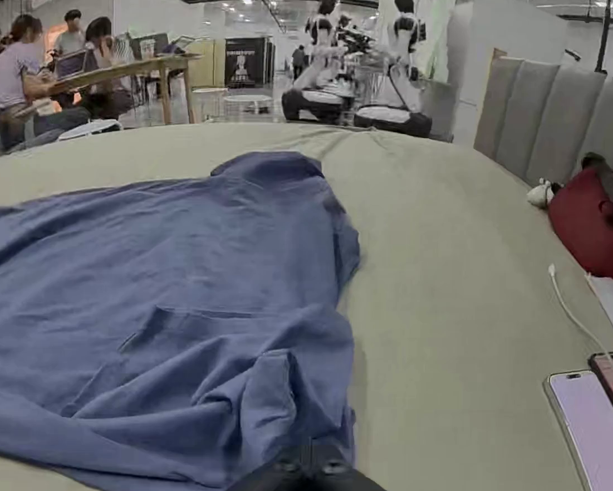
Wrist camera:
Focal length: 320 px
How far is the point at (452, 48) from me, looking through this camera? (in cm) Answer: 268.6 centimetres
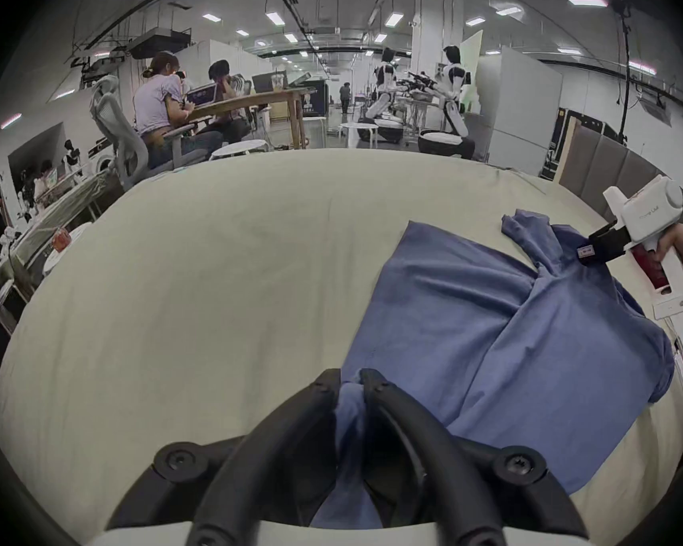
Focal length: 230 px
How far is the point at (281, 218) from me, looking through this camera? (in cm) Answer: 33.6 centimetres
